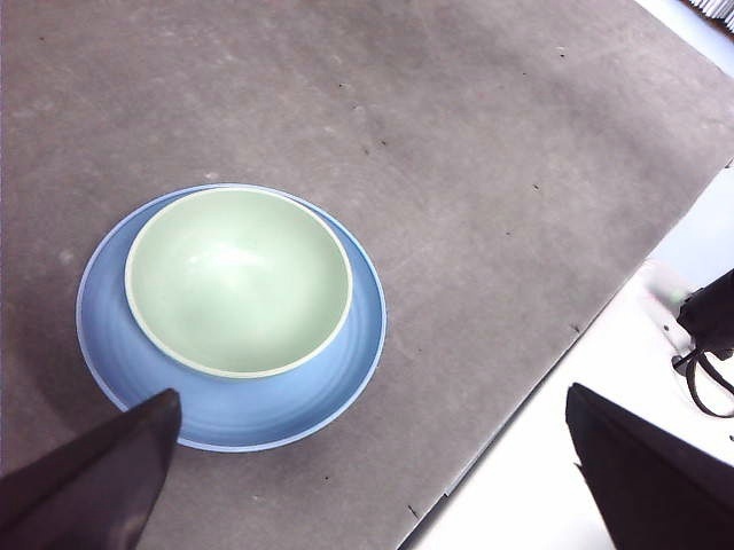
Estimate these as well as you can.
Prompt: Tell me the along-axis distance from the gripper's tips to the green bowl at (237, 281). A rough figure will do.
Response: It's 25 cm.

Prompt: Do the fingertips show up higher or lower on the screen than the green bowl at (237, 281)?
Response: In the picture, the fingertips appear lower than the green bowl at (237, 281).

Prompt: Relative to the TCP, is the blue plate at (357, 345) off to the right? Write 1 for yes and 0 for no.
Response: 0

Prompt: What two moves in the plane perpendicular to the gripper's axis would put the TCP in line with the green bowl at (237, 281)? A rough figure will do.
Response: The gripper should go 10 cm left and 7 cm down.

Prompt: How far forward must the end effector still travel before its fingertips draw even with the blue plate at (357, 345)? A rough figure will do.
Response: Still 23 cm.

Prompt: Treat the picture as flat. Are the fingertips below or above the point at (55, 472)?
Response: The fingertips appear above the point at (55, 472) in the picture.

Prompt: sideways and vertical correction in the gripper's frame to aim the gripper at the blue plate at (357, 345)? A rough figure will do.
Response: Go 1 cm left and 11 cm down.

